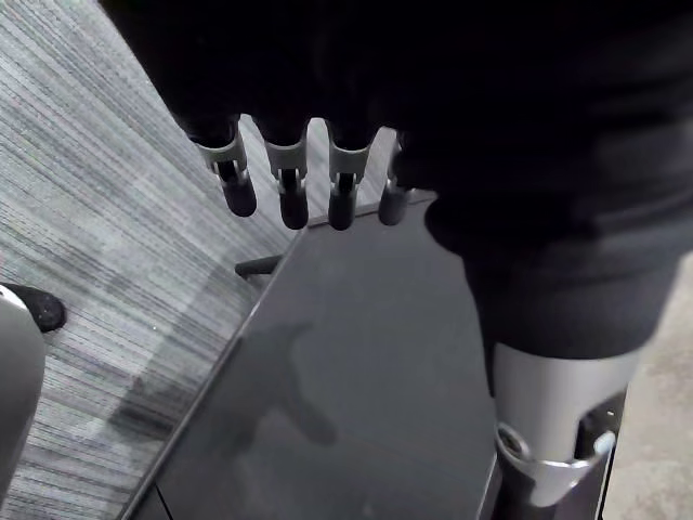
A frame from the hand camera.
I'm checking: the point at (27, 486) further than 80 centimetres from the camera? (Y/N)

N

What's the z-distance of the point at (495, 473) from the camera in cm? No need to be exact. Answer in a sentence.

The camera depth at the point at (495, 473) is 16 centimetres.

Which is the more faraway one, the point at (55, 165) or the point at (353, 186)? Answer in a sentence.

Comparing the point at (353, 186) and the point at (55, 165), the more distant object is the point at (55, 165).

